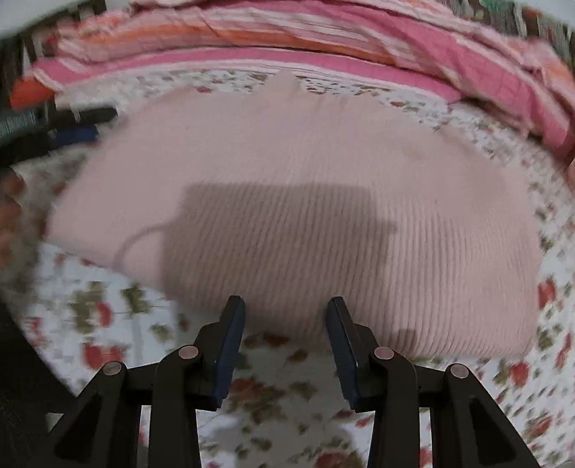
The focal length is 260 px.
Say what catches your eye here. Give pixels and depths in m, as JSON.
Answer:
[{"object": "pink knit garment", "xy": [293, 187], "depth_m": 0.162}]

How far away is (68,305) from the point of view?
13.9 cm

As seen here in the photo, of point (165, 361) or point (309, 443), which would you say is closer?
point (165, 361)

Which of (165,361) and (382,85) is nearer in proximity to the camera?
(165,361)

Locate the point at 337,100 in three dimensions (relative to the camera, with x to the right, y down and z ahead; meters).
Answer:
(0.057, -0.151, 0.265)

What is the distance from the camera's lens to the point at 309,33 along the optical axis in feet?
1.23

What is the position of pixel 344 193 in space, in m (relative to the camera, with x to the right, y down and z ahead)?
(0.035, -0.025, 0.158)

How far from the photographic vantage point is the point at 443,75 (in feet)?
1.13

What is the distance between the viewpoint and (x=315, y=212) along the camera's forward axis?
0.494ft

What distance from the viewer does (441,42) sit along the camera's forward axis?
297 millimetres

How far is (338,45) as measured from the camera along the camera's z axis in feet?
1.25

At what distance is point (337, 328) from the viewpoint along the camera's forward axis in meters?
0.10

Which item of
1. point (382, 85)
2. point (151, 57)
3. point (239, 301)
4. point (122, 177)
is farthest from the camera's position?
point (151, 57)

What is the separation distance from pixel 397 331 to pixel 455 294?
4.4cm

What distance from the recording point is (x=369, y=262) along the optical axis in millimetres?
133

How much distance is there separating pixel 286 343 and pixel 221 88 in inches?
13.98

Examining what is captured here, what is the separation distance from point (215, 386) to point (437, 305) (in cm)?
11.6

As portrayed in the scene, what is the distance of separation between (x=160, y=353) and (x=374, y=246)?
0.459 ft
